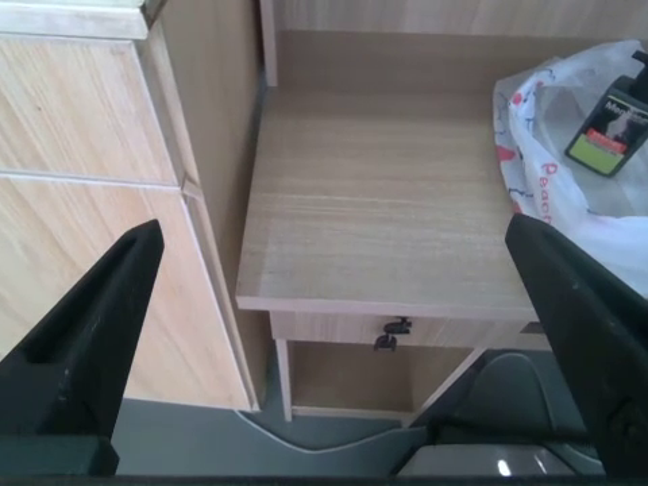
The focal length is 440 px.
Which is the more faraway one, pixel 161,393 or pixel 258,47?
pixel 161,393
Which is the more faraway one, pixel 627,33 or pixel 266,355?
pixel 266,355
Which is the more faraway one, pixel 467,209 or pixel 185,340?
pixel 185,340
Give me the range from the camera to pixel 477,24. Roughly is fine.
0.71 m
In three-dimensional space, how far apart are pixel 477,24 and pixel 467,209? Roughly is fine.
0.36 m
